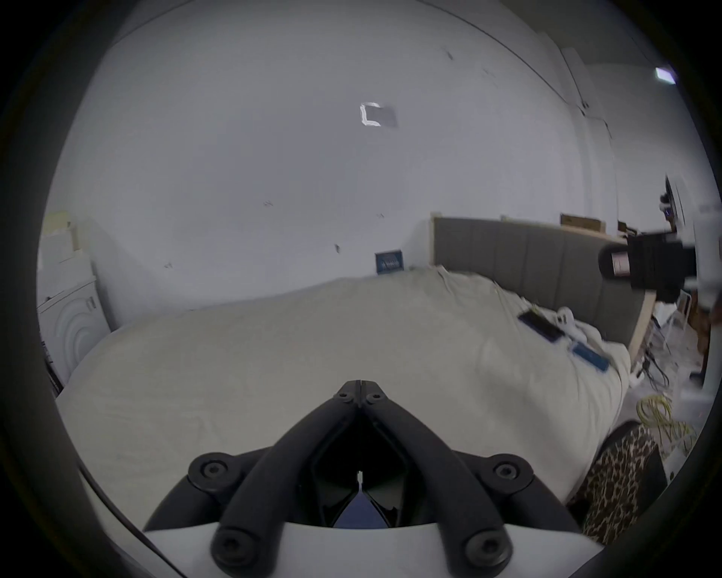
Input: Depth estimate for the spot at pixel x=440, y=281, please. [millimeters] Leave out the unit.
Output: 968
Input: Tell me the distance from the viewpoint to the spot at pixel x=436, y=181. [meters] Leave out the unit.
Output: 1.228
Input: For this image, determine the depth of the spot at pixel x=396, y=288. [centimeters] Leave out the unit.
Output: 96.1
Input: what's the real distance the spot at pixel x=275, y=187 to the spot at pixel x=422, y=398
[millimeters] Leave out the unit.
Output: 1094
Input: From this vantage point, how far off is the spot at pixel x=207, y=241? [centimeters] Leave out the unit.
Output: 91.1
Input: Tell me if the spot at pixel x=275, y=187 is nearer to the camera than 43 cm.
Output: No.
